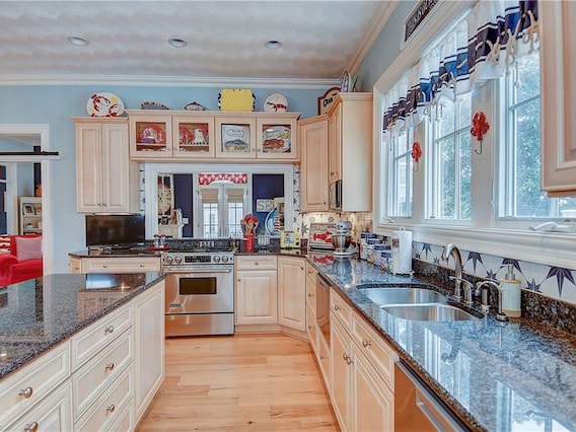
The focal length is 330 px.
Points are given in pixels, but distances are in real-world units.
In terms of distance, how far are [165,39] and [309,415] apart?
346 cm

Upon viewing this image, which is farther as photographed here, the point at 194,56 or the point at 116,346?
the point at 194,56

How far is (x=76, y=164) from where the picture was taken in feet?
12.7

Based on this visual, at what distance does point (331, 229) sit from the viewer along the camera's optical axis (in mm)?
3704

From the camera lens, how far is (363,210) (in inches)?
122

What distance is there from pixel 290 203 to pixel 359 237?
1.15m

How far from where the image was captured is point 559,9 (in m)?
0.77

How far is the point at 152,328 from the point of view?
2175mm

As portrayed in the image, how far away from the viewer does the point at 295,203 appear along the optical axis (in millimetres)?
4226

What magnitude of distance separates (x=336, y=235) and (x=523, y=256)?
206cm

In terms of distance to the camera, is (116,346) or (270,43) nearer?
(116,346)

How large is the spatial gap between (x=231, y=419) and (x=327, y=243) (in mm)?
2004

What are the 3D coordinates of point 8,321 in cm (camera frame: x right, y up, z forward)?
(-109, -41, 130)

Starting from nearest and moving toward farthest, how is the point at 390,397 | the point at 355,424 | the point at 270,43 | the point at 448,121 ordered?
the point at 390,397, the point at 355,424, the point at 448,121, the point at 270,43

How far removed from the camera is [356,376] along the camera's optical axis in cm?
157

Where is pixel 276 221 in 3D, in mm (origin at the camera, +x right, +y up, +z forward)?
(-148, -72, 4248)

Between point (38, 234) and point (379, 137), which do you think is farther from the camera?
point (38, 234)

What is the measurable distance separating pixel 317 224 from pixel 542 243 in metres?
2.72

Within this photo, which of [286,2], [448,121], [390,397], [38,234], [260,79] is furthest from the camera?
[38,234]

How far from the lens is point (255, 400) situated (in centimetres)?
236

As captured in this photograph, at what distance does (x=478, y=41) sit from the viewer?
1416 mm

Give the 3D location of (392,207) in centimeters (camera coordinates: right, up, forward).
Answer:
(91, 7, 283)

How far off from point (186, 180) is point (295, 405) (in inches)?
115
